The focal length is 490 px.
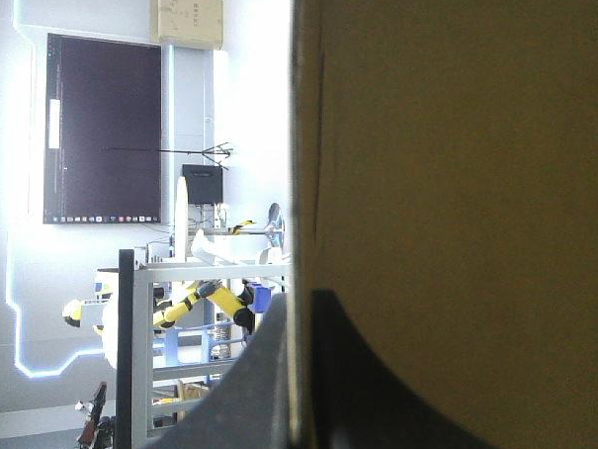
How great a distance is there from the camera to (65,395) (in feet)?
17.809

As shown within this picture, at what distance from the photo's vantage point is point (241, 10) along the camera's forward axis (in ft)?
15.926

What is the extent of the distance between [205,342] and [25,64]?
347.5 centimetres

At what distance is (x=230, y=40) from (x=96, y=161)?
199.3cm

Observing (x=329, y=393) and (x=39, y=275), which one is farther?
(x=39, y=275)

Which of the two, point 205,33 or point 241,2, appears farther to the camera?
point 205,33

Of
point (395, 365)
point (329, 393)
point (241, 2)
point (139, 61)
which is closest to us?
point (329, 393)

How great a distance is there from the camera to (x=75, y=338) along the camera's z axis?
5427 millimetres

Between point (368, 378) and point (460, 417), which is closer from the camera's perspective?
point (368, 378)

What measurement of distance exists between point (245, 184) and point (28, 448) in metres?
3.273

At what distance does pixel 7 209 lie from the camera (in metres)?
5.146

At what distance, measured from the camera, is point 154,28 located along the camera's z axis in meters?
5.513

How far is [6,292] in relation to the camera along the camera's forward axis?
17.006ft

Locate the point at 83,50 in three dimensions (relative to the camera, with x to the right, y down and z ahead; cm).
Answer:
(-235.3, -190.0, 530.4)

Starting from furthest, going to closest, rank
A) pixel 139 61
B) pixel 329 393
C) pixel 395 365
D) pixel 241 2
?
pixel 139 61 > pixel 241 2 > pixel 395 365 > pixel 329 393

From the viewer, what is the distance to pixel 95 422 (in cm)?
201.8

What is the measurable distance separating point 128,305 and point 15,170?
4317 mm

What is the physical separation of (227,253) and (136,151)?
3645 mm

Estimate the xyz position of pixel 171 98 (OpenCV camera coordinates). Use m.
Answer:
(-1.479, -1.466, 5.626)

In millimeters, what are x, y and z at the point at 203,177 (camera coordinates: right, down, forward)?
(-1130, -556, 5740)

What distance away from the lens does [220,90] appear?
5.616 metres

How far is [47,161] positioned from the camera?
206.28 inches

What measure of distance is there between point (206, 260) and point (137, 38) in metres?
4.073
